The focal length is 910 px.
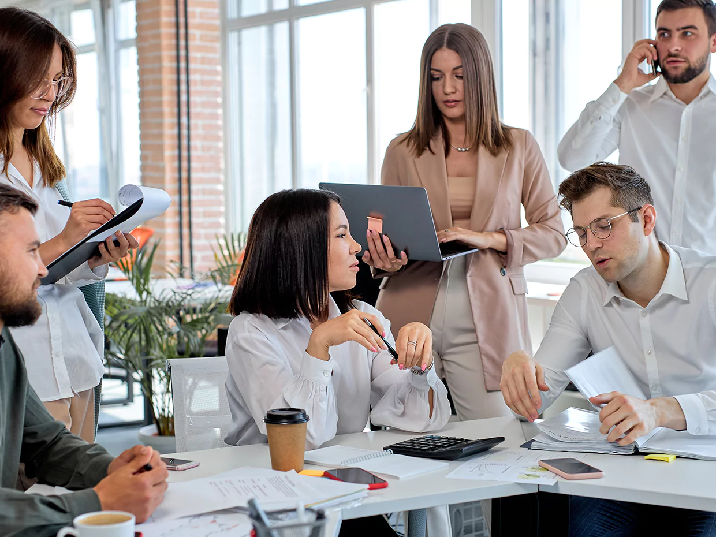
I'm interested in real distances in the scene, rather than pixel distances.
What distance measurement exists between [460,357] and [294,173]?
4.47 metres

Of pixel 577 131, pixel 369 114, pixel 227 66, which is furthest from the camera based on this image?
pixel 227 66

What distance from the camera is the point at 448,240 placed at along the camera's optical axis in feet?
8.53

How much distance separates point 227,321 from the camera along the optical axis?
14.3 ft

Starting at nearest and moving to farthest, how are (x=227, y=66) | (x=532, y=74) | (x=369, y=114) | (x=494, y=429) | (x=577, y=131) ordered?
(x=494, y=429)
(x=577, y=131)
(x=532, y=74)
(x=369, y=114)
(x=227, y=66)

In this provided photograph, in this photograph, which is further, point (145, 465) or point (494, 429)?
point (494, 429)

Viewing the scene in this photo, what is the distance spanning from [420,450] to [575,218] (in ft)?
2.40

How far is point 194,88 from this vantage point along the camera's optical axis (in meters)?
6.96

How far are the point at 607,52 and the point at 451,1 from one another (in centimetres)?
122

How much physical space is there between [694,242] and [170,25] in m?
4.93

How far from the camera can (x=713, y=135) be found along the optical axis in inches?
121

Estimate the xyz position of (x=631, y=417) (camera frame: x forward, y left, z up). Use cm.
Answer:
(186, -55, -30)

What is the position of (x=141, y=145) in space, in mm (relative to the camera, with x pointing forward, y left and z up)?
(7144, 1703, 964)

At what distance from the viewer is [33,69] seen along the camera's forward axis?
210 centimetres

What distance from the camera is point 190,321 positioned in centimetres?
438

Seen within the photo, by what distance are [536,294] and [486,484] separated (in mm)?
2865

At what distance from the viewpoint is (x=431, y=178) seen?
286 centimetres

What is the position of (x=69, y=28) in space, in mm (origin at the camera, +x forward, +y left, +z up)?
(9372, 2981, 2481)

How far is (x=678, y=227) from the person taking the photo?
10.1 feet

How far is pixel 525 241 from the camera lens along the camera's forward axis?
109 inches

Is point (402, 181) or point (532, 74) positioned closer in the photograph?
point (402, 181)

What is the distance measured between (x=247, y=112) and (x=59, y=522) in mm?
6249

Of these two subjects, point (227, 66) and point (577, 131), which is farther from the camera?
point (227, 66)
